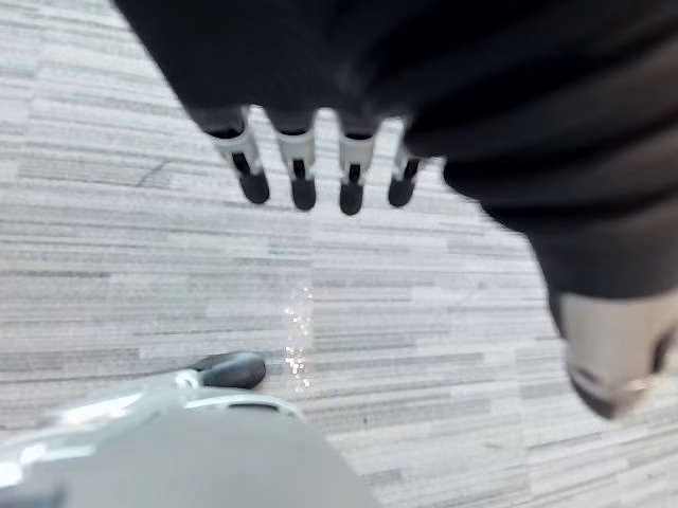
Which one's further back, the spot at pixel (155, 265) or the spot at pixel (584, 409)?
the spot at pixel (584, 409)
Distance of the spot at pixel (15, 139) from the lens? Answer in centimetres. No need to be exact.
52 cm
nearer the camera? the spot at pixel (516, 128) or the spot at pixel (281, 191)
the spot at pixel (516, 128)
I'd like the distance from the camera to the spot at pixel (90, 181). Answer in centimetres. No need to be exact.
54 cm
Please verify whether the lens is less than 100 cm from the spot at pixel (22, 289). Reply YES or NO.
YES
